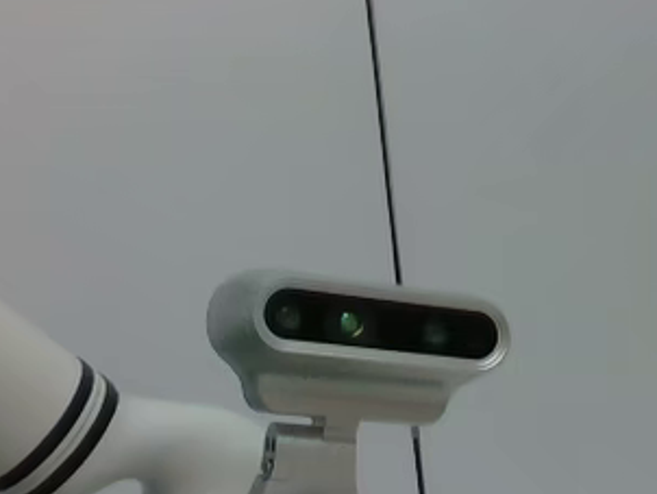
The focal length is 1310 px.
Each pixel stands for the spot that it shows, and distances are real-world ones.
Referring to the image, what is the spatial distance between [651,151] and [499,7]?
14.0 centimetres

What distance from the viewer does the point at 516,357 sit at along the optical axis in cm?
85.9

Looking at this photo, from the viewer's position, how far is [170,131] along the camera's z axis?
33.67 inches

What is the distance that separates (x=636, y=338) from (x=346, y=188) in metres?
0.216

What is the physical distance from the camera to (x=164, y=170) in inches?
33.59

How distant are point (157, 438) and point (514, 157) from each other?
437 millimetres

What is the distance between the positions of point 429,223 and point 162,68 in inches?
7.71

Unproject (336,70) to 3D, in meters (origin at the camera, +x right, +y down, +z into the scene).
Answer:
(0.005, -0.115, 0.863)

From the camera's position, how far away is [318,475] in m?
0.444

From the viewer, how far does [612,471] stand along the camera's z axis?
0.855 meters

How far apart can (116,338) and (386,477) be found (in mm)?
192

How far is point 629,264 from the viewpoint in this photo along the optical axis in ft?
2.829

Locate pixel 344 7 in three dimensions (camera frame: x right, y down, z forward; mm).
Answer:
(11, -156, 865)

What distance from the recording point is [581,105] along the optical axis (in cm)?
86.7

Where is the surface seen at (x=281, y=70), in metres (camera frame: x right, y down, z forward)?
(-0.030, -0.114, 0.861)

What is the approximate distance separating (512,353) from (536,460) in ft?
0.236

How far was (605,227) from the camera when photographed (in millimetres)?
864

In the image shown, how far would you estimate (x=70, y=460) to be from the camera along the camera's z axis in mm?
482
